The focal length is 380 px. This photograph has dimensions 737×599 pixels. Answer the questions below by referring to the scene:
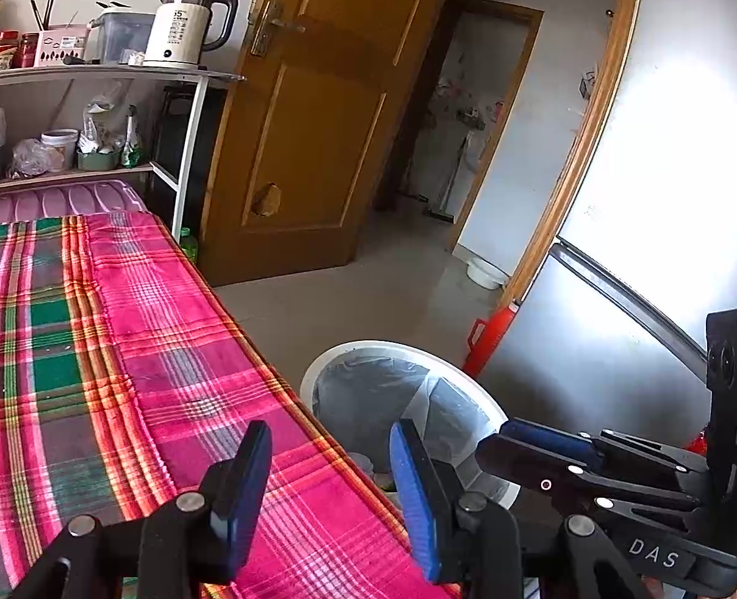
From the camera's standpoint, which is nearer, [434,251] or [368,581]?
[368,581]

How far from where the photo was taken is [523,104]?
209.8 centimetres

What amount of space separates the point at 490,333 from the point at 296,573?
1.154m

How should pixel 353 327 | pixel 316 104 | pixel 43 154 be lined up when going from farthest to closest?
pixel 353 327 > pixel 316 104 > pixel 43 154

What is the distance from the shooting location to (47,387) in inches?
6.82

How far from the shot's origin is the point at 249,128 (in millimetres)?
1019

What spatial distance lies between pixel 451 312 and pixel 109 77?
1689mm

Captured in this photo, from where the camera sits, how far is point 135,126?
2.973ft

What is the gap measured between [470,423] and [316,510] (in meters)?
0.284

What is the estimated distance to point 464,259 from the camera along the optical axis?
2626 mm

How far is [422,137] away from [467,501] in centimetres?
339.7

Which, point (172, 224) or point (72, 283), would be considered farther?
point (172, 224)

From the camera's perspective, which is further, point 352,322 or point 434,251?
point 434,251

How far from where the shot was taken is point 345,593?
146 mm

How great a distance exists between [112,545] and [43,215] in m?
1.048

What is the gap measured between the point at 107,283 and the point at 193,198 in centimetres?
90.7

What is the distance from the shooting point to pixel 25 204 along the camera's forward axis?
699 mm

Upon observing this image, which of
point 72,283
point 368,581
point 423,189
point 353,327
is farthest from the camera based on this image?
point 423,189

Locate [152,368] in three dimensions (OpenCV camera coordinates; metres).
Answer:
(-0.151, 0.046, 0.228)

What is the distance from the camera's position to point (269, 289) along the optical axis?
1379 millimetres

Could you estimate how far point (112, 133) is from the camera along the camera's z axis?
0.866 m

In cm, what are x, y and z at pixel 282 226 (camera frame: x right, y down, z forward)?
(-31.5, -27.3, 135.0)

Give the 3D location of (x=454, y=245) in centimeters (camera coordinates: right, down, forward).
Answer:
(62.8, -39.5, 266.2)
